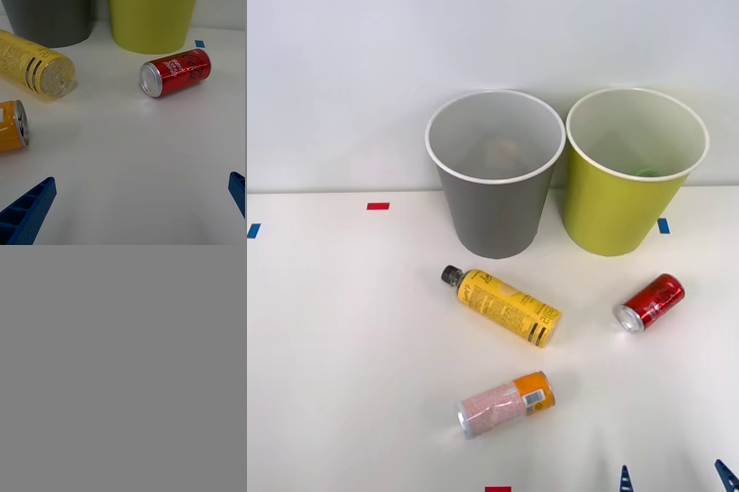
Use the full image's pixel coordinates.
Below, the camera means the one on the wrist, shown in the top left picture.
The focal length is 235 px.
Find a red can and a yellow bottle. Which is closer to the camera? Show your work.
Red can: pixel (176, 72), depth ~ 33.3 cm
Yellow bottle: pixel (35, 68), depth ~ 29.5 cm
Depths: 29.5 < 33.3
Closer to the camera: yellow bottle
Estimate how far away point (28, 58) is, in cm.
30.3
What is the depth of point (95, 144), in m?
0.27
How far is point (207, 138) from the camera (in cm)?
29.4
